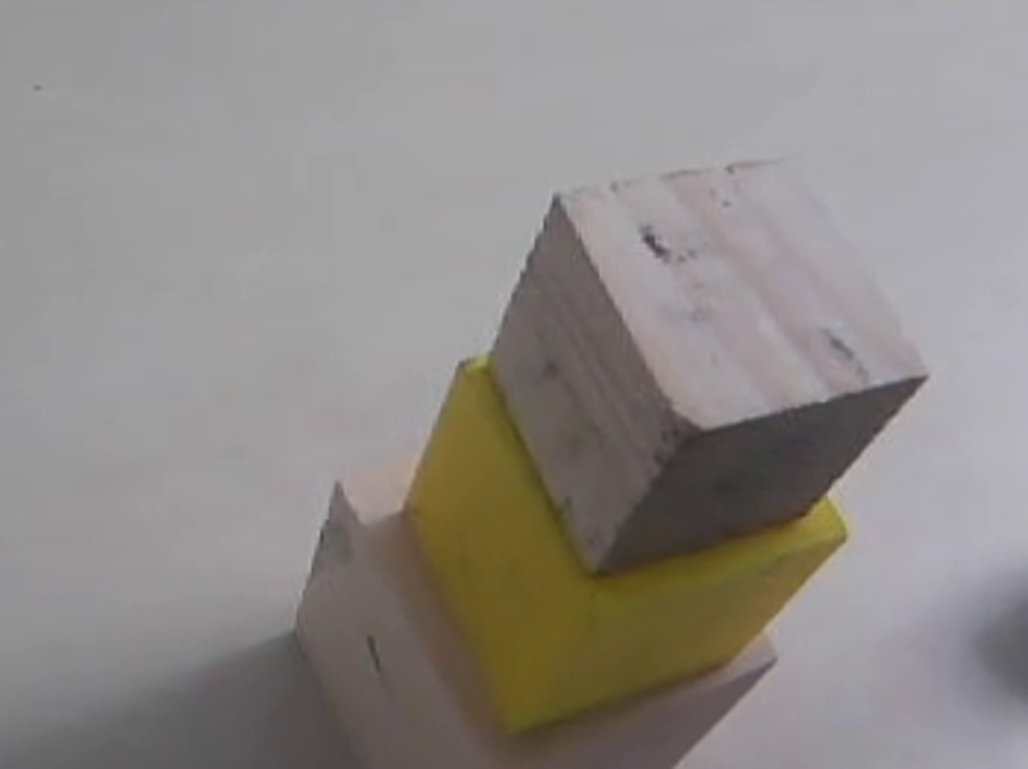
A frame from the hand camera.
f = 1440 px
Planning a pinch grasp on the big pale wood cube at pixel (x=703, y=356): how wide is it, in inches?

2.6

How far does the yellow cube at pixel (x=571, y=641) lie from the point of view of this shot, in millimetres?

270

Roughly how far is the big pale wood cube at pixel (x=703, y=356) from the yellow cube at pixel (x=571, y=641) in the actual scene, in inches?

2.6

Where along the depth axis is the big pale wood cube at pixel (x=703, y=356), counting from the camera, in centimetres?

23.2

